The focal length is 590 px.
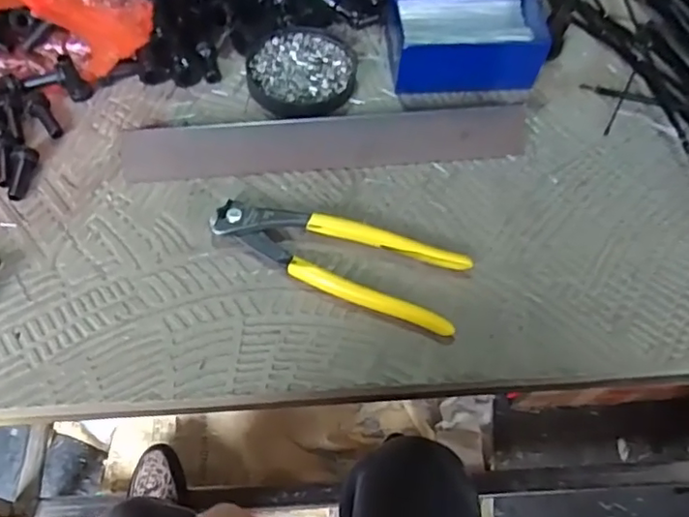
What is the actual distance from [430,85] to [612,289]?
0.659ft

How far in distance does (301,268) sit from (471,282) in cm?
10.8

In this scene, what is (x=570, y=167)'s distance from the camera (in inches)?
17.46

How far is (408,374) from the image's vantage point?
348 mm

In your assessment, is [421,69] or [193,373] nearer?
[193,373]

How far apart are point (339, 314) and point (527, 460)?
2.971ft

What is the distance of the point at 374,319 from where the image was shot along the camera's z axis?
1.208ft

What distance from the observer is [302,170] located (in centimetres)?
42.4

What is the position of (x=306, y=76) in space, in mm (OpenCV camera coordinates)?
(-31, -143, 465)

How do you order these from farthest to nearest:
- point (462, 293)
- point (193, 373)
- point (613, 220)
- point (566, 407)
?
point (566, 407)
point (613, 220)
point (462, 293)
point (193, 373)

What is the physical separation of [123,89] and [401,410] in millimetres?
833

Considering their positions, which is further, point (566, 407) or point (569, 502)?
point (566, 407)

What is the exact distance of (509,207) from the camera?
421 millimetres

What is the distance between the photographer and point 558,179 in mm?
437

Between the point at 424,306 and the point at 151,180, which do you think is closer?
the point at 424,306

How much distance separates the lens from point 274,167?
42.0 centimetres

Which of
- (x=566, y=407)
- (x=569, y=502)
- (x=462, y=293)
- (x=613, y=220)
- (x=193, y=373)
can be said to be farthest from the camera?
(x=566, y=407)

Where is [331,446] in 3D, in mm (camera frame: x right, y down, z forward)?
(-24, 324, 1032)

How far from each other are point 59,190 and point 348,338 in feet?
0.743

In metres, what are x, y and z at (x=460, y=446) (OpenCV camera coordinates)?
(0.190, 0.312, 1.012)

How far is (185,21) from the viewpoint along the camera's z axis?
1.519 feet

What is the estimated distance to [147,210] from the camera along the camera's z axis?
397 mm

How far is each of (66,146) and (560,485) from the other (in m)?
0.887
